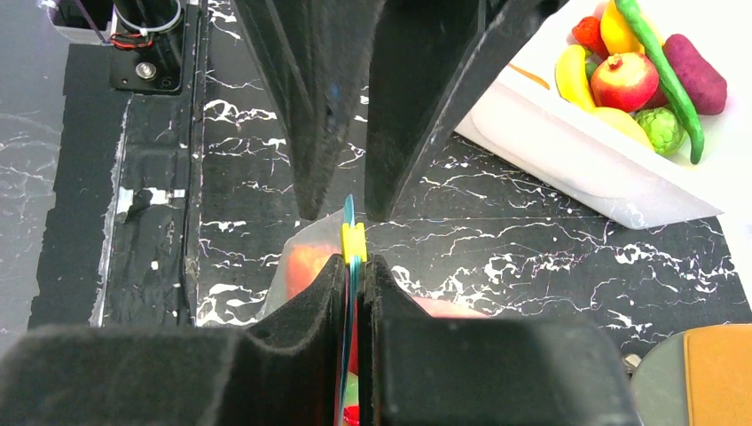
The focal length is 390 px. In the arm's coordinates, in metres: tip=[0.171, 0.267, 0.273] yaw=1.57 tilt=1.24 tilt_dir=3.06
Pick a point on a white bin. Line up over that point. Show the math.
White bin: at (643, 188)
Spot straight below the gripper: (355, 261)
Offset right in the image: about 0.338 m
Offset up in the image: about 0.129 m
Image right, in the arm's axes = (cos(yaw), sin(yaw)) = (cos(1.57), sin(1.57)) = (0.001, 1.000)
Image up, in the arm's axes = (-sin(yaw), cos(yaw)) = (-1.000, 0.001)
Move = offset right * image right + offset up * image up = 0.338 * (0.001, 1.000) + 0.129 * (-1.000, 0.001) = (-0.129, 0.338) m
Target = tip + move = (0.171, 0.267) + (-0.129, 0.338) = (0.042, 0.605) m
Distance to move = sqrt((-0.129)^2 + 0.338^2) = 0.362 m
Lined up already (within 0.02 m)? 0.362 >= 0.02, so no
